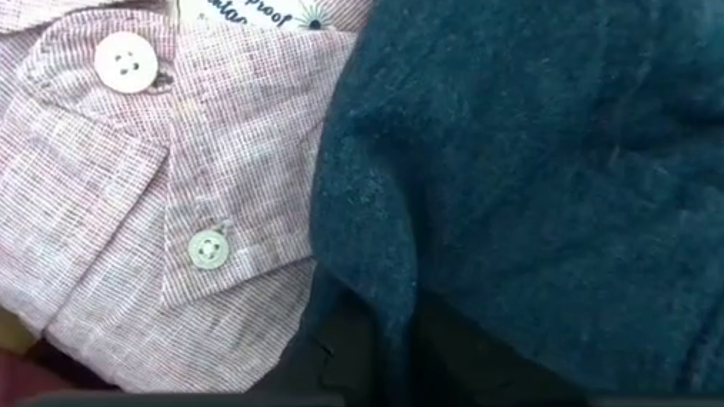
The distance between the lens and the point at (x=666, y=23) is 0.11 metres.
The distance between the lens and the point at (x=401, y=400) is 0.08 metres.
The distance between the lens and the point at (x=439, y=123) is 0.10 metres.
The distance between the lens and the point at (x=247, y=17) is 0.10 metres.
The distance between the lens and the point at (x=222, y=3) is 0.10 metres.
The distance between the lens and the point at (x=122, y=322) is 0.11 metres.
